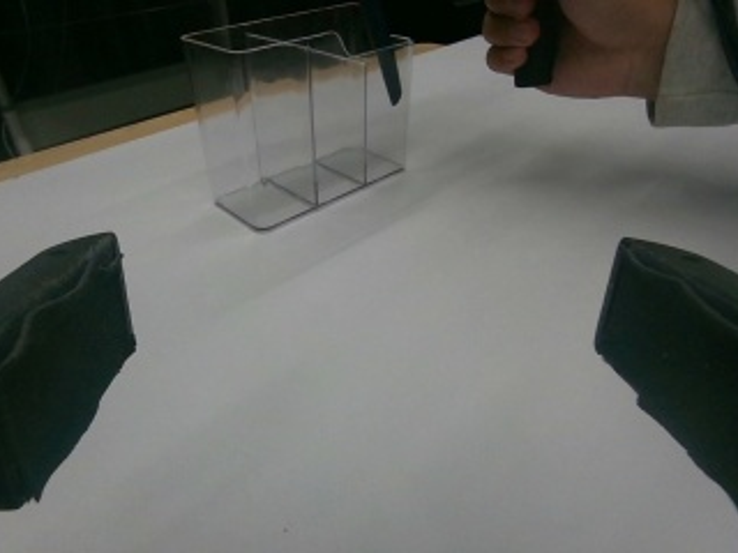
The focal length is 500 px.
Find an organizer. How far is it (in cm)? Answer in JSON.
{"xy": [300, 120], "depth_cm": 27.8}
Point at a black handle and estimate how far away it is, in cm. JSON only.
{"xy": [533, 74], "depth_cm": 30.7}
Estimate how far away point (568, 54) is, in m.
0.299
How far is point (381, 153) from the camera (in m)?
0.334
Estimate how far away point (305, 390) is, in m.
0.201
